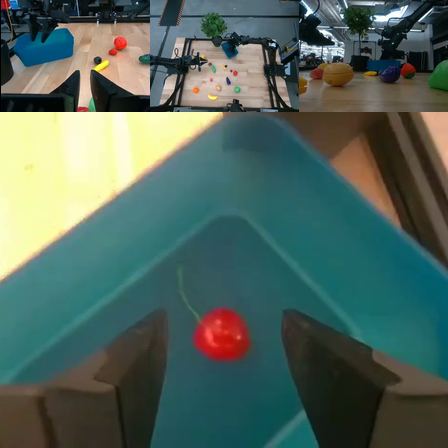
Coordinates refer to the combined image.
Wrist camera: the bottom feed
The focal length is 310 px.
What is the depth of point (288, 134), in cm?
11.9
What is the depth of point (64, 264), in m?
0.13
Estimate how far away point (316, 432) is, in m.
0.08
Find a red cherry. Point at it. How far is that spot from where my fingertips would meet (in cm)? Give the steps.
Where the fingertips would meet: pixel (220, 329), depth ~ 10.9 cm
Red cherry: pixel (219, 334), depth ~ 16.0 cm
Ahead = object depth - fingertip depth = 16.0 - 10.9 = 5.1 cm
Right of the fingertips ~ 0.5 cm
Down from the fingertips ~ 1.1 cm
Straight-line distance = sqrt(ahead**2 + right**2 + down**2) = sqrt(5.1**2 + 0.5**2 + 1.1**2) = 5.2 cm
